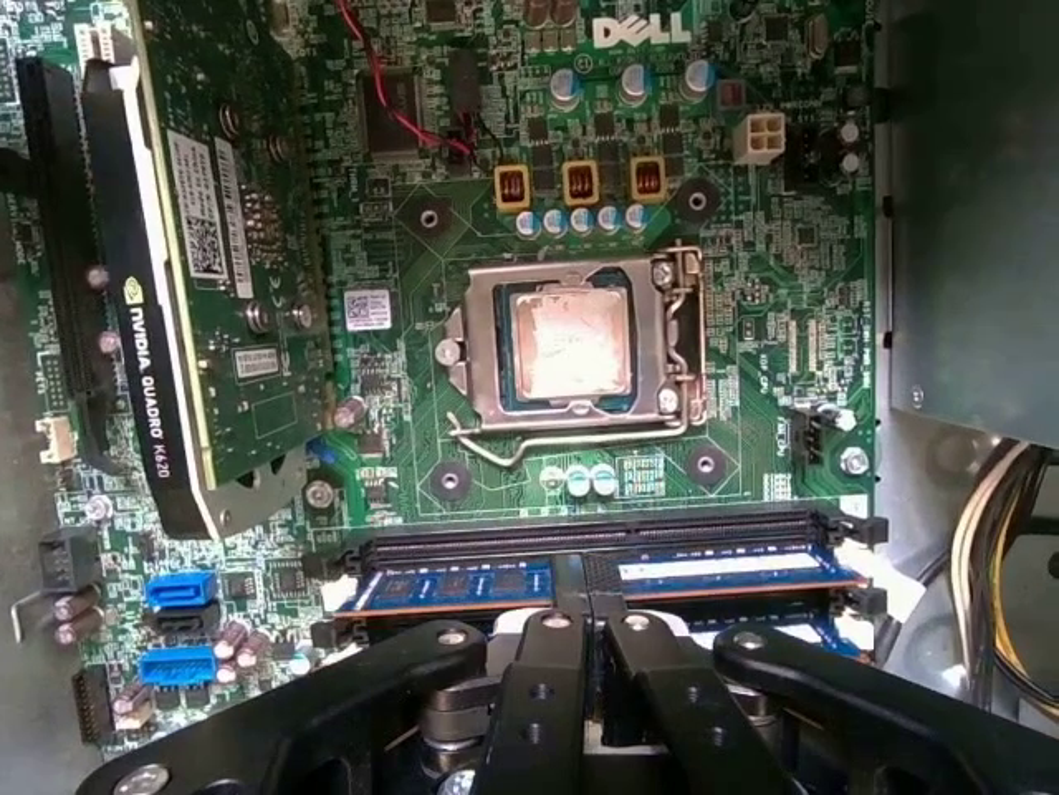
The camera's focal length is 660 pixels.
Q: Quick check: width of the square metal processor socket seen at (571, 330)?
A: 3.2 centimeters
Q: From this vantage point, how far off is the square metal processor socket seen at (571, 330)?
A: 18.3 centimeters
